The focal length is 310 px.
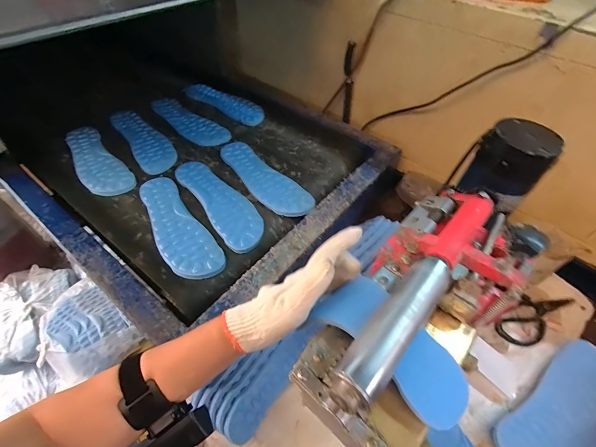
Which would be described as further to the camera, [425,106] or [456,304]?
[425,106]

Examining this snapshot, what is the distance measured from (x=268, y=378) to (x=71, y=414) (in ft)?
0.75

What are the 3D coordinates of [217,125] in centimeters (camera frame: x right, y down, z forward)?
(-18.4, -22.4, 70.8)

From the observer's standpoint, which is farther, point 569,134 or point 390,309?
point 569,134

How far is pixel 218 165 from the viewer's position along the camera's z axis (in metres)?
0.63

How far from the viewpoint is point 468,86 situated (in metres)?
0.55

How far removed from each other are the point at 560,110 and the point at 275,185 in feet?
1.59

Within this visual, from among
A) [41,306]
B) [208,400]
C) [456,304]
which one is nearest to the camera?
[456,304]

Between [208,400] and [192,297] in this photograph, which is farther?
[192,297]

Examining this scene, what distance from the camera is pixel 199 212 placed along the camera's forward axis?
0.55 meters

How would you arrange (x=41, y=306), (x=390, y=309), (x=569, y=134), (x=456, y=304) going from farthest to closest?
1. (x=41, y=306)
2. (x=569, y=134)
3. (x=456, y=304)
4. (x=390, y=309)

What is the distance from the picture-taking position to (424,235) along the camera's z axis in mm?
356

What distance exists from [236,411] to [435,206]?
0.37m

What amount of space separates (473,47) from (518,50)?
0.216 feet

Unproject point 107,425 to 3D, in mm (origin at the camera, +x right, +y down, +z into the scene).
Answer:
(-174, 185, 281)

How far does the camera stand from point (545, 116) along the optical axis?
0.51m

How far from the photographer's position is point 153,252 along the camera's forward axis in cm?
48.9

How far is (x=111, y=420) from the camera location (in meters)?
0.28

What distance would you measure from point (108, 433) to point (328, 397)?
0.667 ft

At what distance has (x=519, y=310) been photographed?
541 mm

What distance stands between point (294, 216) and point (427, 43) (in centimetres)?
38.7

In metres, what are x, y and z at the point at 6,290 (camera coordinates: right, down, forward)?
(-0.884, 0.203, 0.935)

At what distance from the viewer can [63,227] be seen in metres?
0.51
